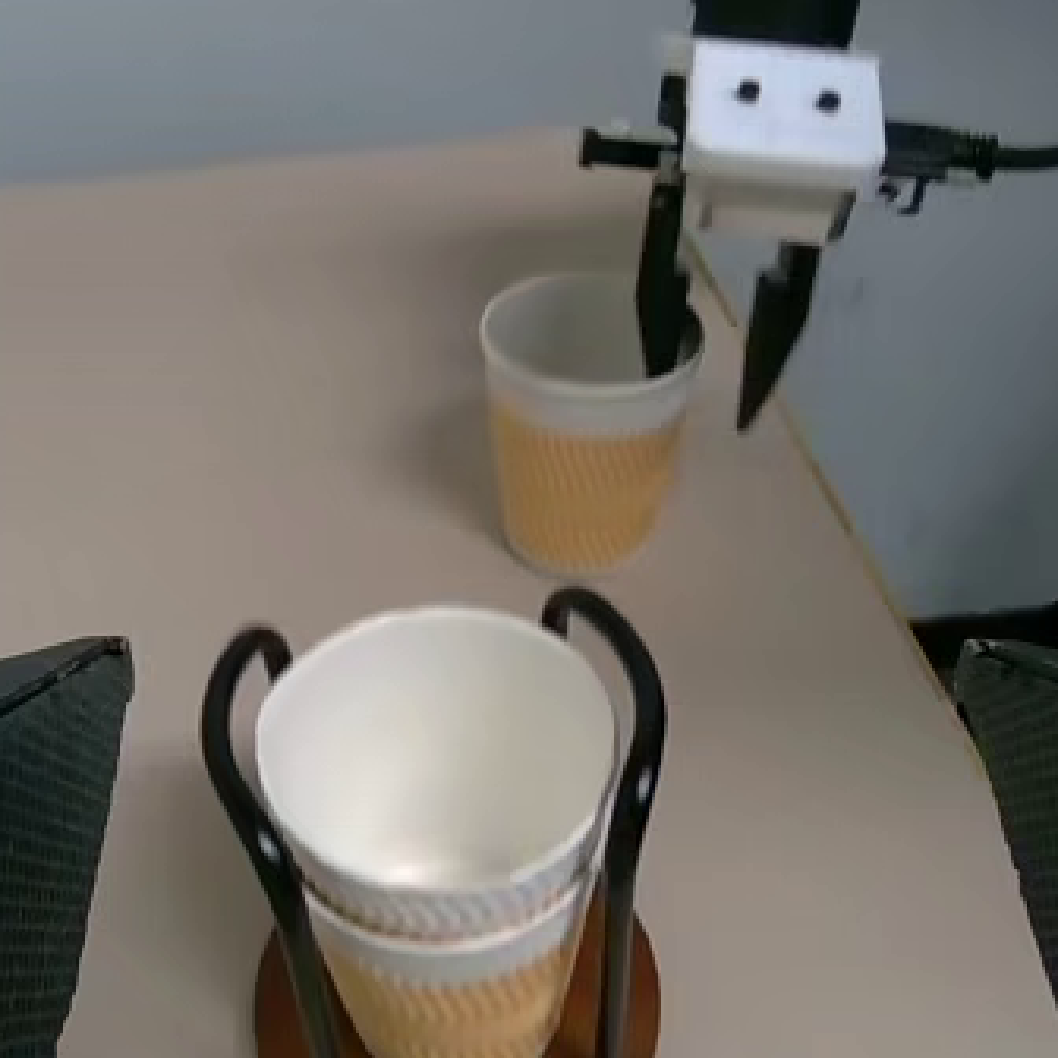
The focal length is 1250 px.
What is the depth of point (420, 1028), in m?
0.27
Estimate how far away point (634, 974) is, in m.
0.32
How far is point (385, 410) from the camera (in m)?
0.50
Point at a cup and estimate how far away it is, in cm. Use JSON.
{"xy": [587, 429], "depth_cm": 38.4}
